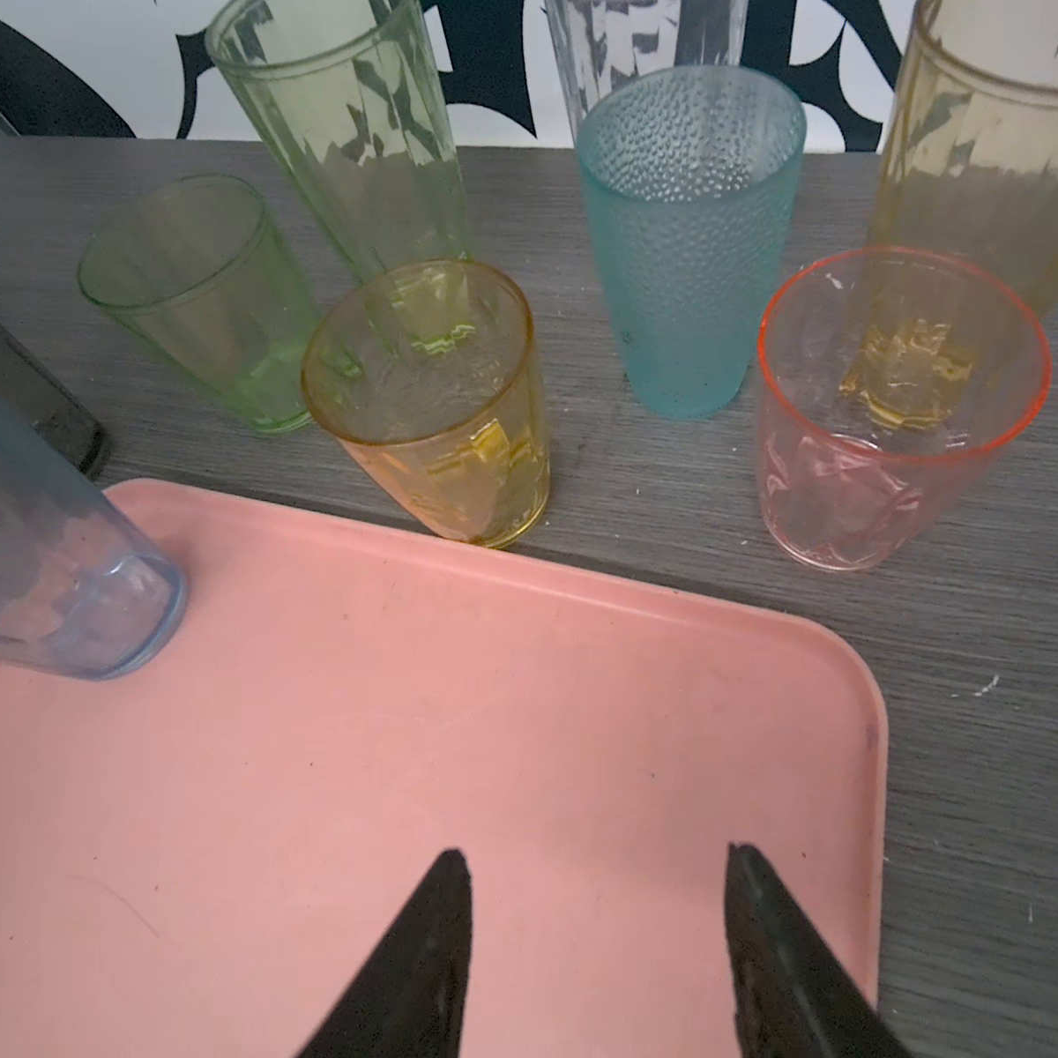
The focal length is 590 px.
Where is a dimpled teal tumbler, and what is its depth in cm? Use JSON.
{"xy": [692, 141], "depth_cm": 23.4}
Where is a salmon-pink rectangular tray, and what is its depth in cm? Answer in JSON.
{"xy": [128, 865], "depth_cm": 22.5}
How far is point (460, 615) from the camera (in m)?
0.255
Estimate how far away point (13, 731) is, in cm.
25.6
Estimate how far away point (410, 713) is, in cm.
23.8
